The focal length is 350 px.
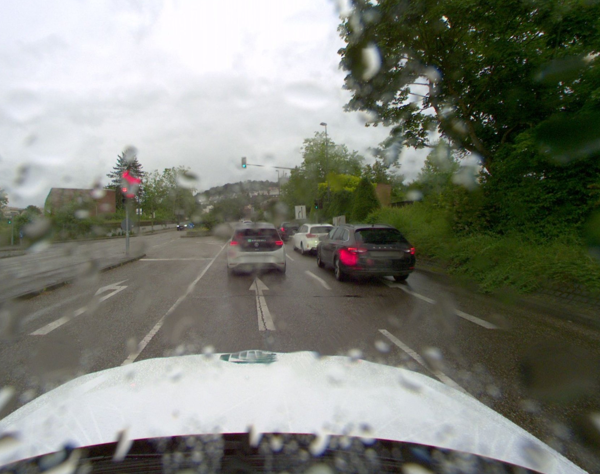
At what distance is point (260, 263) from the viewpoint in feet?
32.0

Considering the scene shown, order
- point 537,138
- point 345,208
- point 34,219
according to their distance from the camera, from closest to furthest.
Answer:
point 537,138 < point 345,208 < point 34,219

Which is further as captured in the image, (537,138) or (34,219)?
(34,219)

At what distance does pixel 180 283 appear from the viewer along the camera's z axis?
8631mm

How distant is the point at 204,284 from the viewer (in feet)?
28.0

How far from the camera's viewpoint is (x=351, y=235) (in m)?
8.73

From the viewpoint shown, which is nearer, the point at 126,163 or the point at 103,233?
the point at 103,233

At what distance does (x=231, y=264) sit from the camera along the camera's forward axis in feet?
32.1

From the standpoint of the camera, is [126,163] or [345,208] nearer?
[345,208]

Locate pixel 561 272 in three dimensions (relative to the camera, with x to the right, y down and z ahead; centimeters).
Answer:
(479, 64, 753)

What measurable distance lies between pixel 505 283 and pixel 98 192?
265ft

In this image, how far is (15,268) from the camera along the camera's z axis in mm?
11948

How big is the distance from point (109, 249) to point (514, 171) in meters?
20.7

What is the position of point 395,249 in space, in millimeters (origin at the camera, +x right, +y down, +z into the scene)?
(2090, 283, 8588)

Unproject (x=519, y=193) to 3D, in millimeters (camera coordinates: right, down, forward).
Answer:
(5410, -1132, 9894)

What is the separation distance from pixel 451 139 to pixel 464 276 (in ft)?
17.0

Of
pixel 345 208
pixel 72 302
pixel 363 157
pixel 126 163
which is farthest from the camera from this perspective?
pixel 126 163

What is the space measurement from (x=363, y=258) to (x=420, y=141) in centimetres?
931

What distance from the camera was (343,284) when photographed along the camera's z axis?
8.66 metres

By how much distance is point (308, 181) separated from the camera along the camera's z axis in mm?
55077

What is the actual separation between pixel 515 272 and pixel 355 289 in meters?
3.28

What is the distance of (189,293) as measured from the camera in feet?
24.1

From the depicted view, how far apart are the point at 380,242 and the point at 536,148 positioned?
13.9 ft
